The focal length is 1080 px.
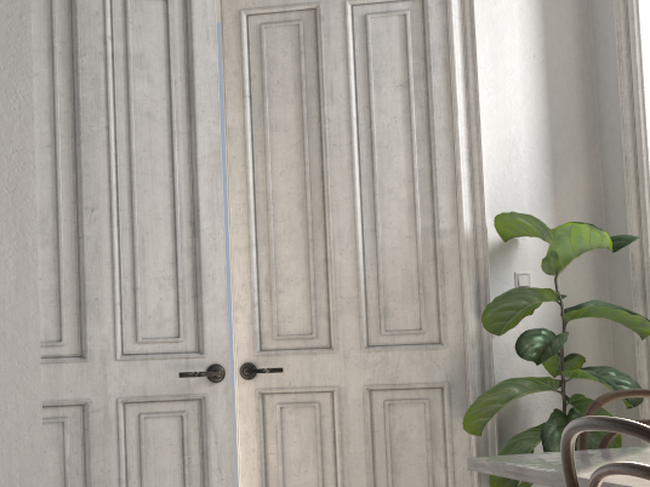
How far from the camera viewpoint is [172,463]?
4.40 metres

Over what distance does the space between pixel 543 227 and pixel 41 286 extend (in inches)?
83.3

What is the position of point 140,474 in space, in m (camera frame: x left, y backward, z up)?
(0.76, -4.35, -0.95)

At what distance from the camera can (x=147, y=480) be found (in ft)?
14.3

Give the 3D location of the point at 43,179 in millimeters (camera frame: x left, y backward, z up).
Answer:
(1162, -4372, 264)

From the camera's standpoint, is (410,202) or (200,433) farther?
(410,202)

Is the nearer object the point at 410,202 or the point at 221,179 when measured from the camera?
the point at 221,179

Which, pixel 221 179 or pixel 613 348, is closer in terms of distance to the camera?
pixel 221 179

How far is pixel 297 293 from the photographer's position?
495 centimetres

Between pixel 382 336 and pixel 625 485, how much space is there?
9.56 feet

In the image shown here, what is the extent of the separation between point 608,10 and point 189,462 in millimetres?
2777

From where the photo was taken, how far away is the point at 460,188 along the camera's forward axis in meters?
4.90

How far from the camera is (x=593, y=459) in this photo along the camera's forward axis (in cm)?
246

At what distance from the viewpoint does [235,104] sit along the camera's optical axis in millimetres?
5043

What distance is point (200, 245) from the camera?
452 cm

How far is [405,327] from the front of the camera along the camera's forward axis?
192 inches

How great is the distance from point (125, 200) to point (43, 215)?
35 centimetres

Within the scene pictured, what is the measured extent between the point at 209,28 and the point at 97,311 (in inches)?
51.7

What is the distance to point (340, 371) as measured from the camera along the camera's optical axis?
487cm

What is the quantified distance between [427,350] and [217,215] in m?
1.13

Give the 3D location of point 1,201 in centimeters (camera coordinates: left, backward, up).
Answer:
(131, -427, 17)
